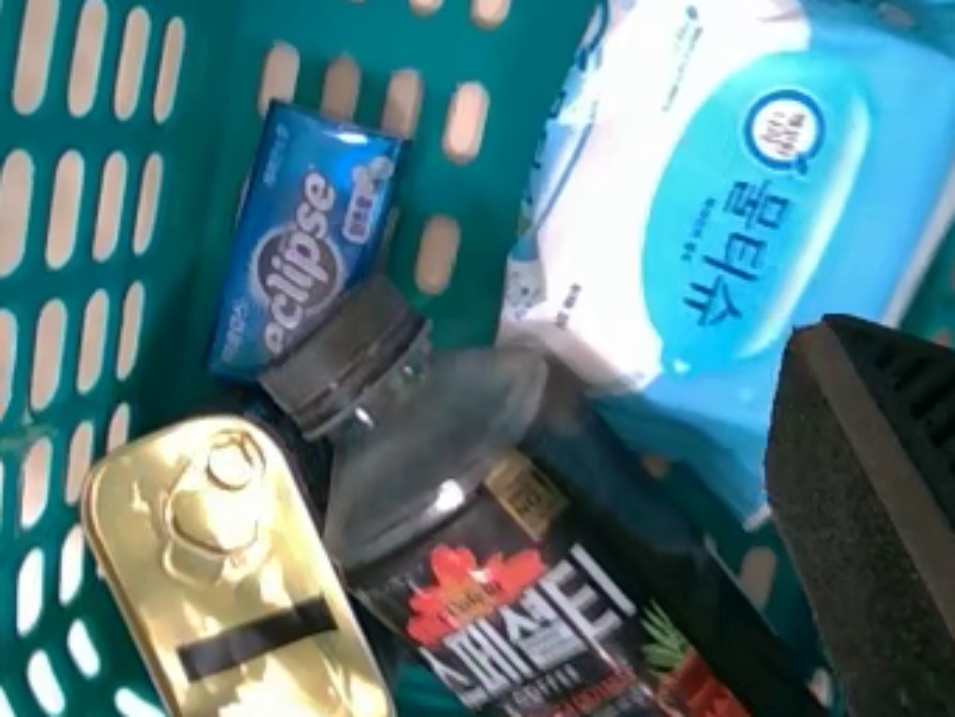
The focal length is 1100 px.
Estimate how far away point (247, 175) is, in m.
0.31
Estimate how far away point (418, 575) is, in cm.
24.3
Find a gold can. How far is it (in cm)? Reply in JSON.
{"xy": [194, 513], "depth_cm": 27.0}
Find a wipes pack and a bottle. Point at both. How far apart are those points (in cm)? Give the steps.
Wipes pack: at (768, 141), depth: about 25.7 cm
Bottle: at (499, 533), depth: about 23.7 cm
Difference in the image plane: about 10.8 cm
Depth difference = 25.7 - 23.7 = 2.0 cm
Straight-line distance = sqrt(difference in the image plane^2 + depth difference^2) = sqrt(10.8^2 + 2.0^2) = 11.0 cm
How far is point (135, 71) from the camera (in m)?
0.25
